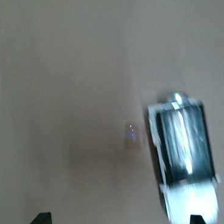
**As the gripper's camera sees it, which way, up or down, to aim at the white jeep toy near (185, 165)?
Options: up | down**
up

**How far left or right of the fingertips is the white jeep toy near (185, 165)?
Options: 0.055 m left | 0.055 m right**
0.055 m right

**How far to go forward till I'm level with the white jeep toy near (185, 165)?
Options: 0.118 m | 0.056 m**
0.056 m

